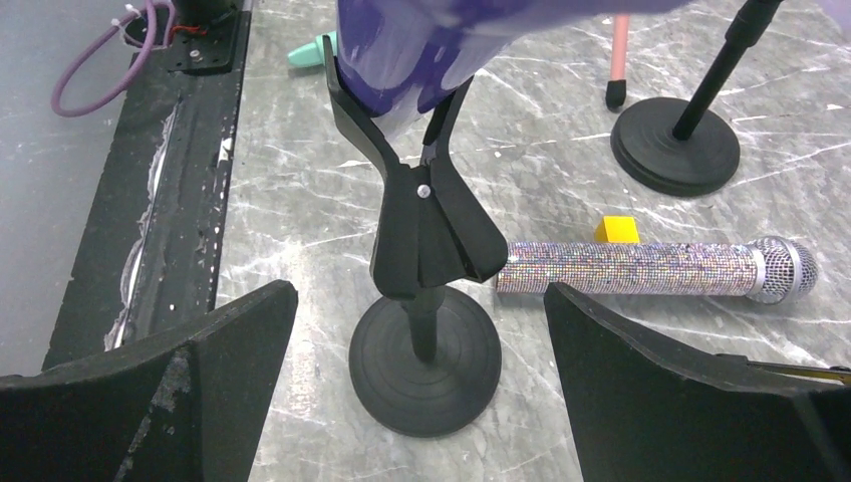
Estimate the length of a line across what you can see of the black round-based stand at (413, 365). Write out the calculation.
Physical span ~ 10.9 cm
Edges: (351, 377), (500, 350)
Span in pixels = sqrt((500 - 351)**2 + (377 - 350)**2) = 151 px
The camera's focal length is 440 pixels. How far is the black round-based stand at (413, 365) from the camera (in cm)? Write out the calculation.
Depth = focal length * physical span / span in pixels = 440 * 10.9 / 151 = 31.8 cm
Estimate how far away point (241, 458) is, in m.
0.112
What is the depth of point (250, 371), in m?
0.117
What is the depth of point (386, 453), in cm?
28.8
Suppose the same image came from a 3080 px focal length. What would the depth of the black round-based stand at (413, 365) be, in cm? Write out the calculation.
Depth = focal length * physical span / span in pixels = 3080 * 10.9 / 151 = 222.3 cm
